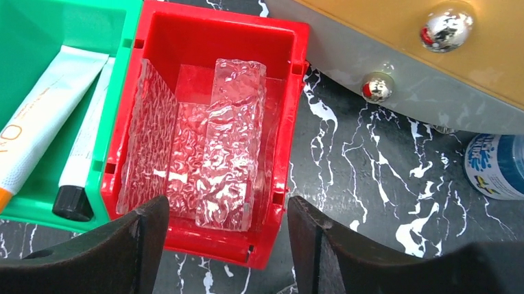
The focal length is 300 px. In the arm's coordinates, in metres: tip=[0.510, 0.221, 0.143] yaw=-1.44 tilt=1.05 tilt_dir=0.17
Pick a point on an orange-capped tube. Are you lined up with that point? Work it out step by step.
Orange-capped tube: pixel (33, 131)
Spot straight below the gripper: (230, 204)
Error right in the picture ≈ -0.159 m
Error up in the picture ≈ 0.062 m
Picture right, in the arm's axes = (cos(yaw), sin(yaw)) = (cos(-1.44), sin(-1.44)) = (0.130, -0.991)
Picture up, in the arm's axes = (-sin(yaw), cos(yaw)) = (0.991, 0.130)
Move = error right × picture right + error up × picture up = -0.159 × (0.130, -0.991) + 0.062 × (0.991, 0.130) = (0.041, 0.166) m
New position = tip + move = (0.510, 0.221) + (0.041, 0.166) = (0.551, 0.387) m
Length of the move = √(0.041² + 0.166²) = 0.171 m
Lined up (within 0.02 m)? 0.171 ≥ 0.02, so no
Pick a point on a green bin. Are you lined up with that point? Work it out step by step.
Green bin: pixel (25, 42)
Spot straight below the gripper: (230, 204)
Error right in the picture ≈ -0.175 m
Error up in the picture ≈ 0.140 m
Picture right, in the arm's axes = (cos(yaw), sin(yaw)) = (cos(-1.44), sin(-1.44)) = (0.130, -0.991)
Picture up, in the arm's axes = (-sin(yaw), cos(yaw)) = (0.991, 0.130)
Move = error right × picture right + error up × picture up = -0.175 × (0.130, -0.991) + 0.140 × (0.991, 0.130) = (0.116, 0.192) m
New position = tip + move = (0.510, 0.221) + (0.116, 0.192) = (0.626, 0.413) m
Length of the move = √(0.116² + 0.192²) = 0.224 m
Lined up (within 0.02 m)? 0.224 ≥ 0.02, so no
